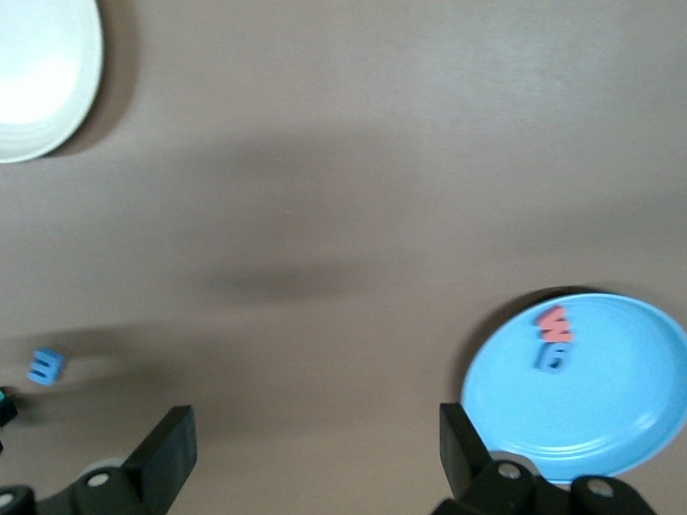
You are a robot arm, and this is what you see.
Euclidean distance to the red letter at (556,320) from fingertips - 27 centimeters
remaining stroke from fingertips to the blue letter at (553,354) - 20 centimeters
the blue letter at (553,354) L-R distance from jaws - right by 20 centimeters
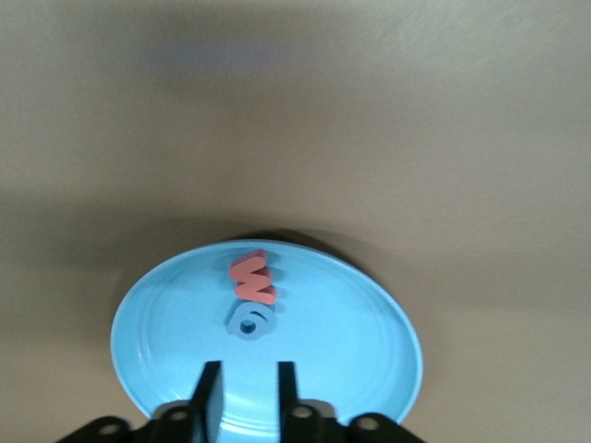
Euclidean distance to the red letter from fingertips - 7 centimeters
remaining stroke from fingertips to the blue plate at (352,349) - 9 centimeters
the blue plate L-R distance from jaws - right by 6 centimeters
